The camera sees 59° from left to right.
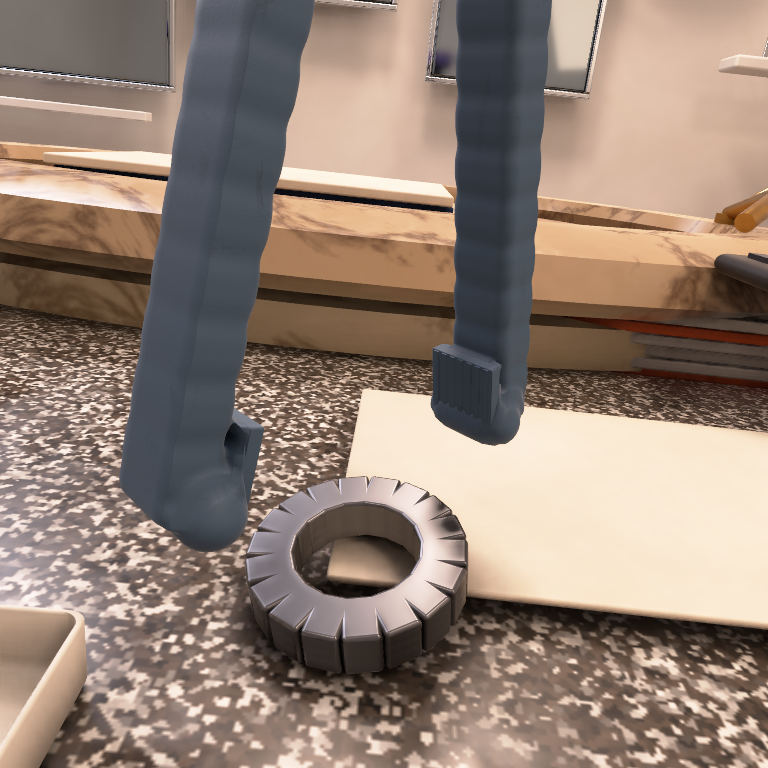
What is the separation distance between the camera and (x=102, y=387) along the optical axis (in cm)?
54.2

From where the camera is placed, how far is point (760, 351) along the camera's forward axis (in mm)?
711

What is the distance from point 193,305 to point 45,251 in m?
0.536

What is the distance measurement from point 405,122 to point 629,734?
7.904 feet

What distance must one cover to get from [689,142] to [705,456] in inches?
89.99

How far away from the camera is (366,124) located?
2427 mm

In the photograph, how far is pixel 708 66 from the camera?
2.327 metres

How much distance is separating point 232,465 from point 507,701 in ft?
0.492

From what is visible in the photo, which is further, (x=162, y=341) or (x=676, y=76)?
(x=676, y=76)

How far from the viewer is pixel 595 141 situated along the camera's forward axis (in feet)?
7.935

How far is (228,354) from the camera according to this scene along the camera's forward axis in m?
0.209

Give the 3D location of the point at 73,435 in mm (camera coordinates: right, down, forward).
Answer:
(-209, 35, 456)

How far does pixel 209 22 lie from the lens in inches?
7.69

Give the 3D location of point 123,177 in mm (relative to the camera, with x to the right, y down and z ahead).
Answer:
(-277, -219, 719)

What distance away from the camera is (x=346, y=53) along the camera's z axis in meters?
2.354

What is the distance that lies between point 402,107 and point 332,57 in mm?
294

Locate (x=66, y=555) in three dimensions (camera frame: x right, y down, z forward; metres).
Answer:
(-0.156, 0.084, 0.332)

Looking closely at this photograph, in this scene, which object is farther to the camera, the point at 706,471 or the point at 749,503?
the point at 706,471

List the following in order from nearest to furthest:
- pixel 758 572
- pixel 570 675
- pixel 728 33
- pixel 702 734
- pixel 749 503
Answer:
pixel 702 734, pixel 570 675, pixel 758 572, pixel 749 503, pixel 728 33

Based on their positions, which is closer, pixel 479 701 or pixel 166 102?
pixel 479 701

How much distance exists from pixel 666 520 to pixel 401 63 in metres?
2.301

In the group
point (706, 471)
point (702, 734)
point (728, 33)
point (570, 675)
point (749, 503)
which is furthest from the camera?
point (728, 33)

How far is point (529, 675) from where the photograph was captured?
28.7 centimetres
